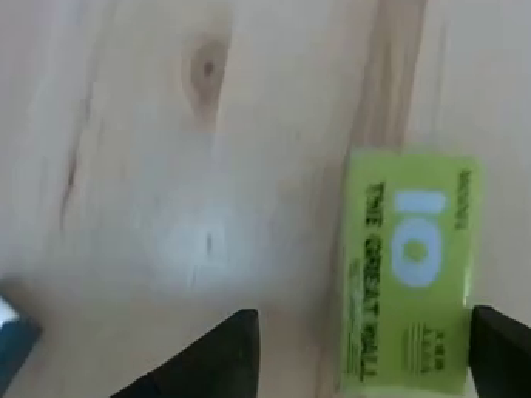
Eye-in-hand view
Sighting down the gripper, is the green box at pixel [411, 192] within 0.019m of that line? no
